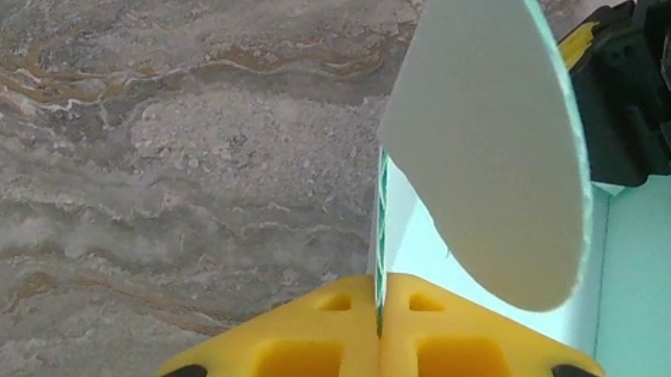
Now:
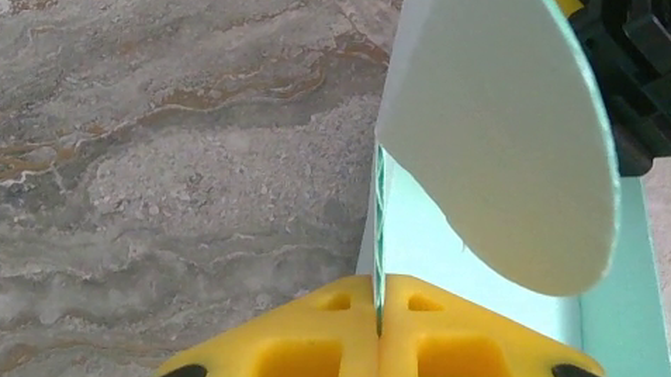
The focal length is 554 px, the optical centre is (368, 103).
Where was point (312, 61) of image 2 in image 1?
[373, 43]
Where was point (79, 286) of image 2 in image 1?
[108, 225]
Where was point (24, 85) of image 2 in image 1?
[84, 13]
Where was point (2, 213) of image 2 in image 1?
[43, 136]
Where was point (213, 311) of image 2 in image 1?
[237, 277]
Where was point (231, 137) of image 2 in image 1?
[281, 104]
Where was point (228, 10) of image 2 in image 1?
out of view
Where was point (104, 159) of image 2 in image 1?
[152, 102]
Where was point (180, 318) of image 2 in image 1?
[204, 278]
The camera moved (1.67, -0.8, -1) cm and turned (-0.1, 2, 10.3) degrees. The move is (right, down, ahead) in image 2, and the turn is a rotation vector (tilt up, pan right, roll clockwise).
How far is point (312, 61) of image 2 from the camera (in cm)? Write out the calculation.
Same point in image 1: (373, 43)
Lens distortion: small
Without the rotation = (373, 43) rotated by (0.1, -2, -10.3) degrees = (343, 44)
Shift in x = 343 - 312 = 31 px
Pixels from centre = 343 - 368 = -25 px
Depth = (focal length × move right - pixels from centre × move ahead) / shift = (554 × 1.67 - (-25) × (-1)) / 31 = (925.18 - 25) / 31 = 900.18 / 31 = 29.0 cm
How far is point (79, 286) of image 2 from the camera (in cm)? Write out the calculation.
Same point in image 1: (108, 225)
Lens distortion: small
Without the rotation = (108, 225) rotated by (0.1, -2, -10.3) degrees = (111, 273)
Shift in x = 111 - 79 = 32 px
Pixels from centre = 111 - 368 = -257 px
Depth = (focal length × move right - pixels from centre × move ahead) / shift = (554 × 1.67 - (-257) × (-1)) / 32 = (925.18 - 257) / 32 = 668.18 / 32 = 20.9 cm
